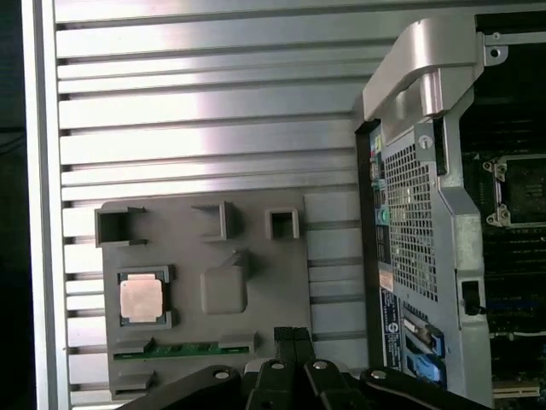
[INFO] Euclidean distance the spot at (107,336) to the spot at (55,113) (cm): 25.1
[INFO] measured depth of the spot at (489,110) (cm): 34.7
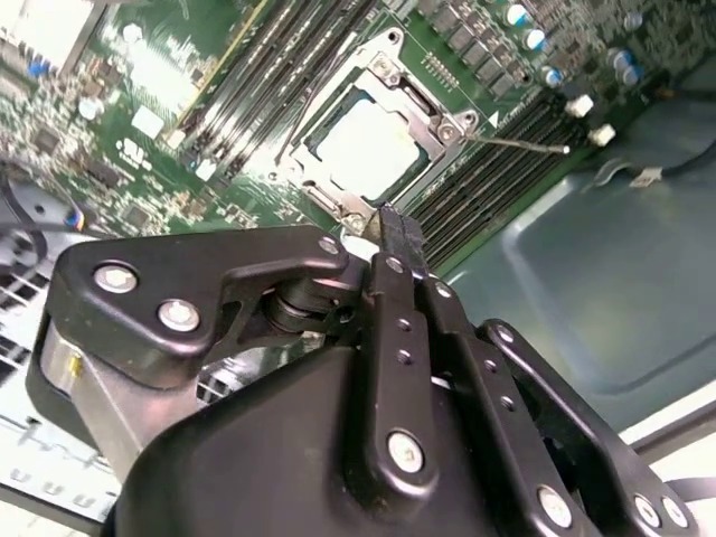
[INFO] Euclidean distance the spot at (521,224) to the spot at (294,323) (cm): 18.8
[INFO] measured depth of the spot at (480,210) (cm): 25.5
